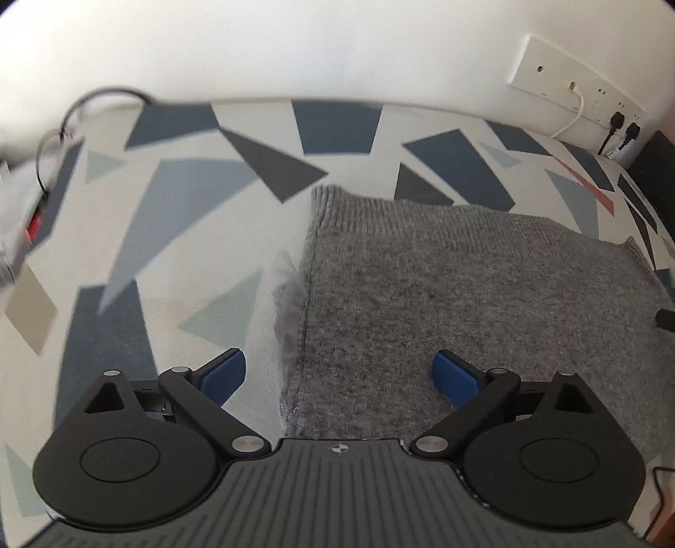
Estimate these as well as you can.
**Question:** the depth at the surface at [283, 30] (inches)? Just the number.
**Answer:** 10.1

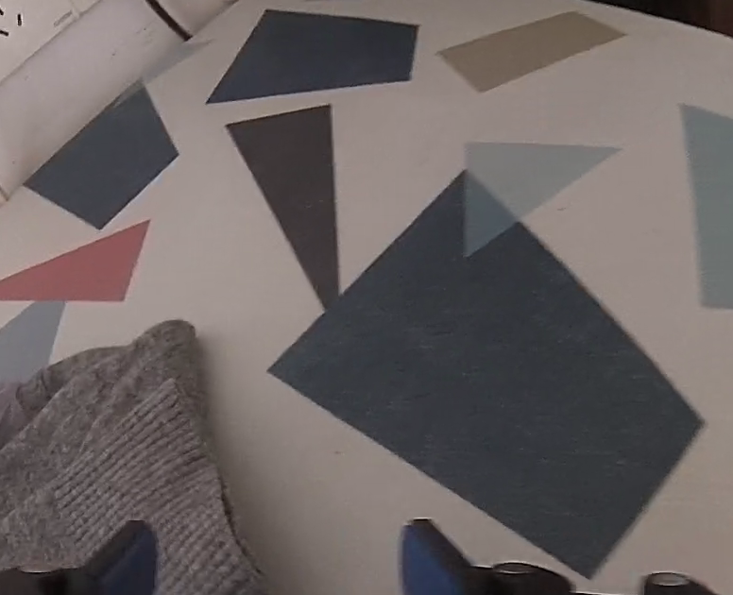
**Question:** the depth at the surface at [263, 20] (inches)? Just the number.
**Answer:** 18.8

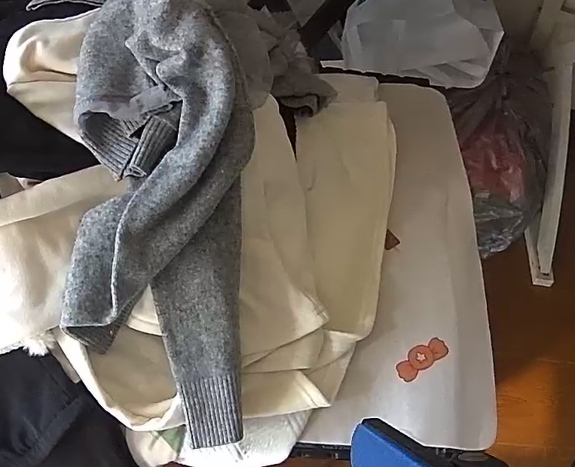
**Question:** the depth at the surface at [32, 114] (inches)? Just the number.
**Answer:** 17.1

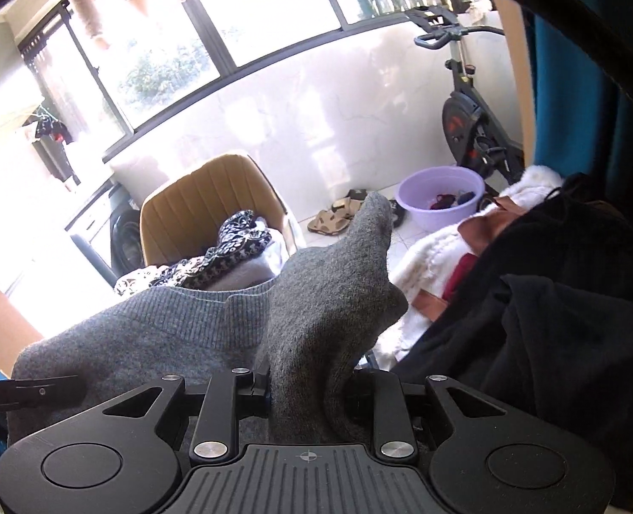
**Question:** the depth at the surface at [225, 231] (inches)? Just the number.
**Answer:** 27.6

